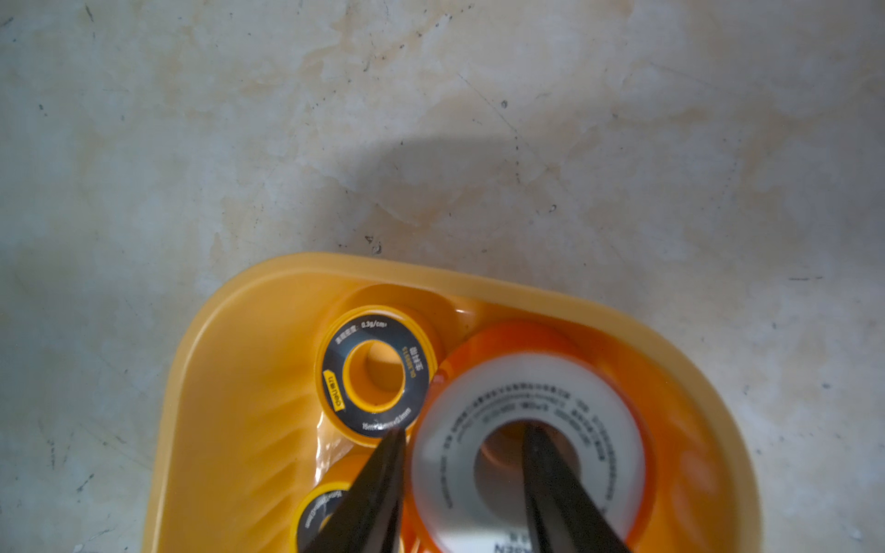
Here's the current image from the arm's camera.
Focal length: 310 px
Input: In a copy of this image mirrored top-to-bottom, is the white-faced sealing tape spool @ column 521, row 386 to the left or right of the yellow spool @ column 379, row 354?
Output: Right
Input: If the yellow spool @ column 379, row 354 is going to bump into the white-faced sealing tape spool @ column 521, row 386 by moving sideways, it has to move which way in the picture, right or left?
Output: Right
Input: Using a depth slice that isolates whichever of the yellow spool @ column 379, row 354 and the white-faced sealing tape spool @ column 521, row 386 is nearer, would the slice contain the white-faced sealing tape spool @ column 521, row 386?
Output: Yes
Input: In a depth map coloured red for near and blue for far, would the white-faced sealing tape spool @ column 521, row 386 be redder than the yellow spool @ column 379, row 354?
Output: Yes
